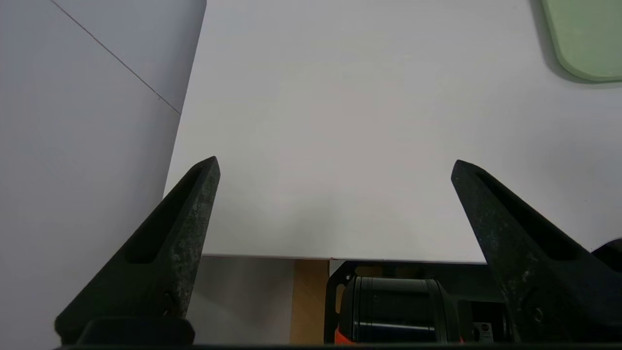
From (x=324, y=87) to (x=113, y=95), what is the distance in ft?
0.74

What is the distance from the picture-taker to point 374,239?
290 mm

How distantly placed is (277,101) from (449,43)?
0.665 ft

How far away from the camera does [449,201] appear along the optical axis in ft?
0.94

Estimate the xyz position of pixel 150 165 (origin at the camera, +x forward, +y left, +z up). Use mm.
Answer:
(371, 190, 14)

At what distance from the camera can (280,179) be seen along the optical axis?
1.088ft

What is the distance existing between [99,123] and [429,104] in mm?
334

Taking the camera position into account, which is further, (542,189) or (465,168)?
(542,189)

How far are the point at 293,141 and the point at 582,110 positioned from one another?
28.0 cm

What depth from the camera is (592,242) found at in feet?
0.83

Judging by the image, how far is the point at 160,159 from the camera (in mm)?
387

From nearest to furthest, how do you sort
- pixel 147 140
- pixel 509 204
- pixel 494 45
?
pixel 509 204
pixel 494 45
pixel 147 140

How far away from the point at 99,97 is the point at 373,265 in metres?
0.31

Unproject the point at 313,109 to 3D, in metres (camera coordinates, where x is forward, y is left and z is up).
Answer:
(0.353, -0.004, 0.076)

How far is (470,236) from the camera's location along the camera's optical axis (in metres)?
0.27

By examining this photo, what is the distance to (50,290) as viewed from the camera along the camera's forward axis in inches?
10.30

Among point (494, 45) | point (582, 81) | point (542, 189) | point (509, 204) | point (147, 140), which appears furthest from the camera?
point (147, 140)

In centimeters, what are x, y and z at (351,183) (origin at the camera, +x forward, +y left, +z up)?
(31.4, -4.1, -0.6)

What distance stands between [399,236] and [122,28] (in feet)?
1.18

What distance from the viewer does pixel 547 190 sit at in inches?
10.75

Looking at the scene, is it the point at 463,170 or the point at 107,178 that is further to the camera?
the point at 107,178

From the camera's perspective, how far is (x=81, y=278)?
0.29 m

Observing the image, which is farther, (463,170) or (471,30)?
(471,30)
